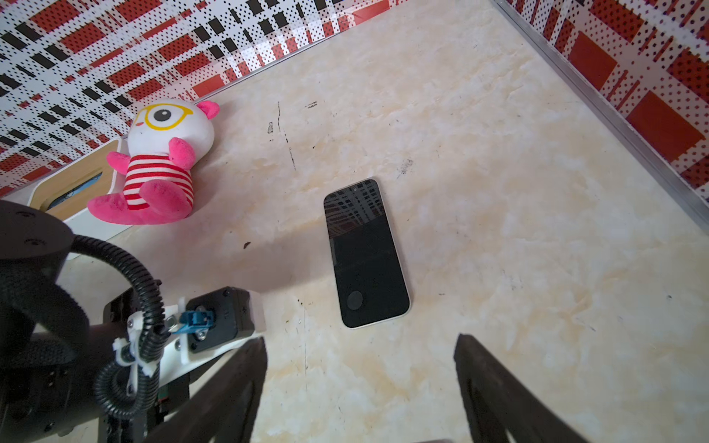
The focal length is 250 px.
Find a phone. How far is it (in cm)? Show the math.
Pixel: (372, 294)
Edges: (343, 188), (379, 321)
Span in the image = sqrt((379 - 343)^2 + (321 - 188)^2) = 138 px
Actual span: about 15.0 cm
Distance from the camera = focal length * actual span / span in the image = 250 * 15.0 / 138 = 27.2 cm
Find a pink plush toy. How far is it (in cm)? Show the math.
Pixel: (171, 134)
Edges: (134, 224), (173, 99)
Span in the image = sqrt((173 - 134)^2 + (224 - 99)^2) = 131 px
Actual span: about 17.8 cm
Distance from the camera = focal length * actual span / span in the image = 250 * 17.8 / 131 = 34.0 cm
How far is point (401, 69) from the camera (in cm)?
38.0
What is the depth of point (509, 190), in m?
0.262
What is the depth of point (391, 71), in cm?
38.3
